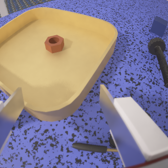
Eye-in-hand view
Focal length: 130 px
- the nut lateral displacement from the jaws: left 1.6 cm
- Cam view up-or-down from the tool axis for the nut: up
- the nut offset from the fingertips along pointing direction: 10.9 cm
